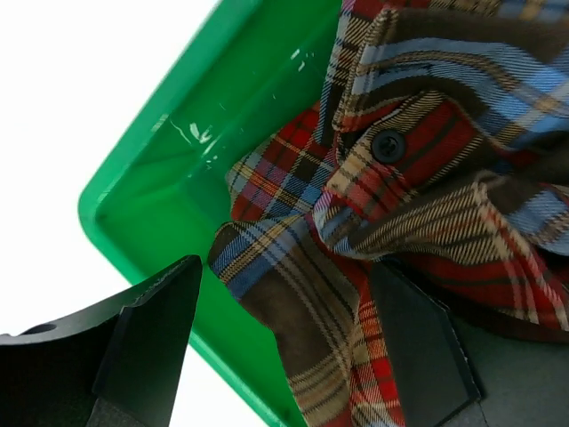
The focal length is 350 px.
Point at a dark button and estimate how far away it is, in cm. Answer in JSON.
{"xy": [388, 144], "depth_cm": 12.0}
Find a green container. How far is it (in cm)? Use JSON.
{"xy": [155, 204], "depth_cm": 19.0}
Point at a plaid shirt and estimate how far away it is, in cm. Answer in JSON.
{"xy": [465, 77], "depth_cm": 10.2}
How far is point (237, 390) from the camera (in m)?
0.172
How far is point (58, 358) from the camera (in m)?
0.060
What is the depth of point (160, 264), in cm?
17.2
